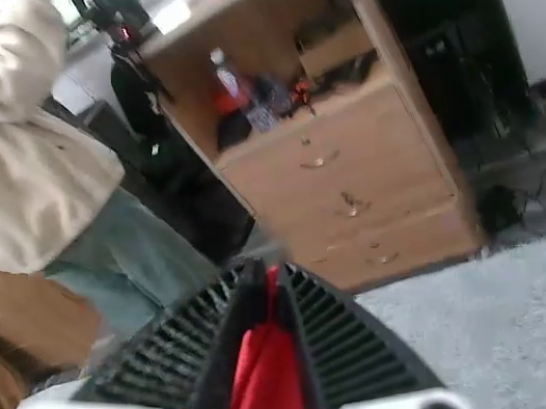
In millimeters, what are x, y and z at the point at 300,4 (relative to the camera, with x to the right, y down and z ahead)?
(61, -441, 1031)

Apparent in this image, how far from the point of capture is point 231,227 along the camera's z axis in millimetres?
1865

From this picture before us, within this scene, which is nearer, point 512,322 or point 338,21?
point 512,322

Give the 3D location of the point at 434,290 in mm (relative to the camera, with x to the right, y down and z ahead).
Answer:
(147, 78, 428)

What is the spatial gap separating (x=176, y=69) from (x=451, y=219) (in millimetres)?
777

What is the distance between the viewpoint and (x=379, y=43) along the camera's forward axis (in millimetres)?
921

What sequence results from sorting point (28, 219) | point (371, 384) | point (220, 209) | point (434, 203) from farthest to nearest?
1. point (220, 209)
2. point (434, 203)
3. point (28, 219)
4. point (371, 384)

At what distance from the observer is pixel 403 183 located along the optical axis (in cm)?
114.3

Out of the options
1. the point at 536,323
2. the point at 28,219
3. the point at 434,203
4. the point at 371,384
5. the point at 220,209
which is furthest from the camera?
the point at 220,209

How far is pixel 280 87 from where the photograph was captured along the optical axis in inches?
43.49

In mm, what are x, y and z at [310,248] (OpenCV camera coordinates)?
(108, 126, 1347)

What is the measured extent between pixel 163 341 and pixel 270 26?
3.519 ft

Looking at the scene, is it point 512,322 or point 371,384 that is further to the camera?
point 512,322

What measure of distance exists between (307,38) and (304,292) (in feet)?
3.31

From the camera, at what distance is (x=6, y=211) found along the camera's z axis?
89.6 cm

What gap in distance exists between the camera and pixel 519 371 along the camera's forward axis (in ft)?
1.13

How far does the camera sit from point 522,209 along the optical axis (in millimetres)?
1234

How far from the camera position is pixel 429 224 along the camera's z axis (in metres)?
1.21

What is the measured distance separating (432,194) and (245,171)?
46.5 cm

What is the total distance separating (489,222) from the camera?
126.5 cm

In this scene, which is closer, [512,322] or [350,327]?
[350,327]

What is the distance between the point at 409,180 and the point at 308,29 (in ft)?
1.40
